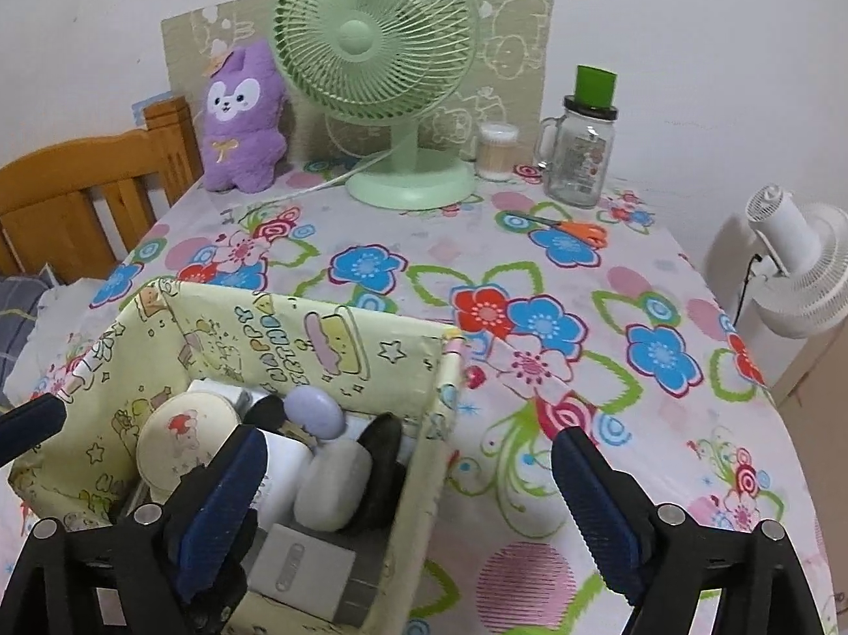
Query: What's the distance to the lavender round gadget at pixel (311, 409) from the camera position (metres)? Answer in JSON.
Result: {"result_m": 0.223}
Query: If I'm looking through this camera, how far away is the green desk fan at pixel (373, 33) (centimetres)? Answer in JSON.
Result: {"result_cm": 29.2}
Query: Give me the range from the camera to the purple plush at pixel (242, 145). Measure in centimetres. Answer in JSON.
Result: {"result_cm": 47.3}
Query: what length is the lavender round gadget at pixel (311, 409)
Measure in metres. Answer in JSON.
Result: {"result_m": 0.040}
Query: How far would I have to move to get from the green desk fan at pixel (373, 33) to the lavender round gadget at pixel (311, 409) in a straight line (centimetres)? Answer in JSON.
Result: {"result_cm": 31.9}
